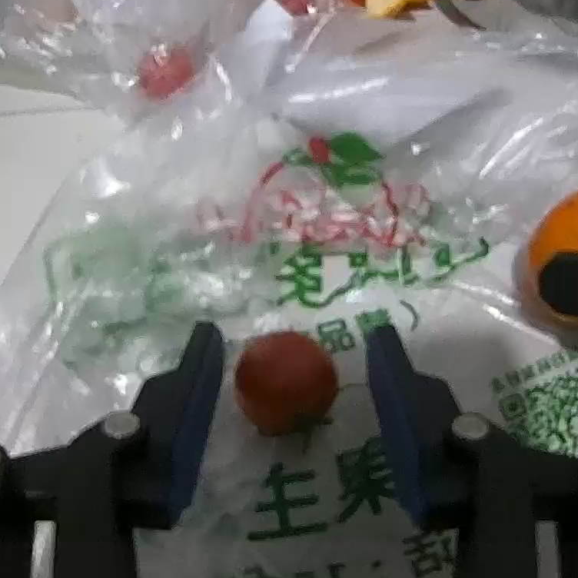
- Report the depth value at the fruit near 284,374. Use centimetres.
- ~11.4 cm
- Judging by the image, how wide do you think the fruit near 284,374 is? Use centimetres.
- ~2.7 cm
